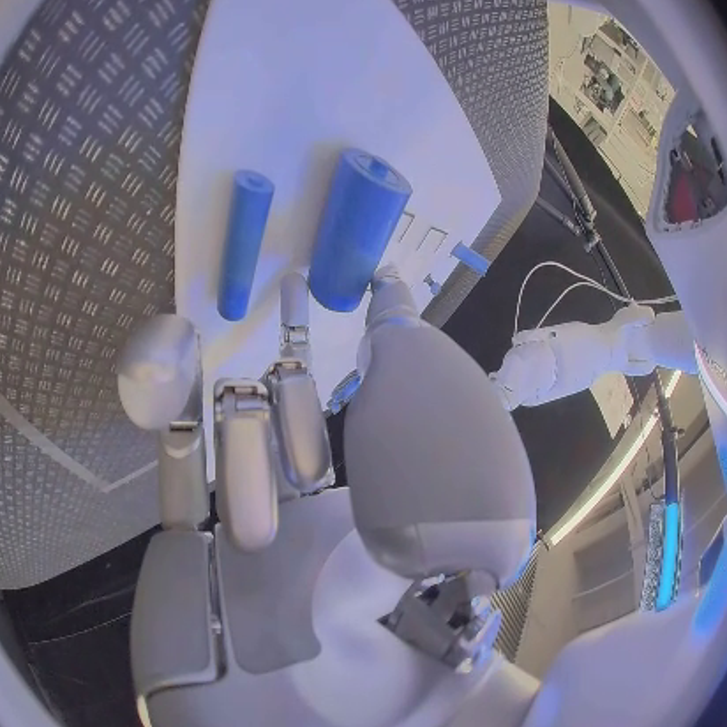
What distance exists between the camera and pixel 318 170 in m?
0.085

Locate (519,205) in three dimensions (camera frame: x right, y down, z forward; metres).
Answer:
(0.340, -0.261, 0.406)

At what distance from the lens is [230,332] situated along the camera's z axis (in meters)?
0.114

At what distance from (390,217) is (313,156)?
3.8cm

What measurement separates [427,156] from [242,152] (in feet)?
0.374

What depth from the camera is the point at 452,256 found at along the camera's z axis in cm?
29.4

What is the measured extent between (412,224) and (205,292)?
125 mm

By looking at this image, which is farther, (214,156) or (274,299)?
(274,299)

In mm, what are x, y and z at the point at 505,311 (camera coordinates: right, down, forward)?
(480, -134, 721)

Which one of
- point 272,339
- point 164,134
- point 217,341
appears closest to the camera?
point 164,134

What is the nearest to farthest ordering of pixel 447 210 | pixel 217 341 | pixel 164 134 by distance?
pixel 164 134
pixel 217 341
pixel 447 210

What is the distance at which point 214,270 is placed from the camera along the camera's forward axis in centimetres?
8.2

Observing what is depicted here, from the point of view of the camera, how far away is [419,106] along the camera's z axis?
0.092m

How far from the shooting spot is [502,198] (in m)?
0.290

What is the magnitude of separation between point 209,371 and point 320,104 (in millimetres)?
124

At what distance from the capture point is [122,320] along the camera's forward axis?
0.065 meters

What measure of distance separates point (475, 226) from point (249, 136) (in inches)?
12.11

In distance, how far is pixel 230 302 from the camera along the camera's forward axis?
0.277 feet

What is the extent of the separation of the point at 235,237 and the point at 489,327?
0.847 meters

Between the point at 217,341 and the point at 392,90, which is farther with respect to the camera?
the point at 217,341

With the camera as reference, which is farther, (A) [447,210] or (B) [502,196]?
(B) [502,196]

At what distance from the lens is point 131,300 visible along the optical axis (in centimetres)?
6.5

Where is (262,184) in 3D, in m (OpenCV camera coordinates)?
(-0.032, -0.046, 0.063)
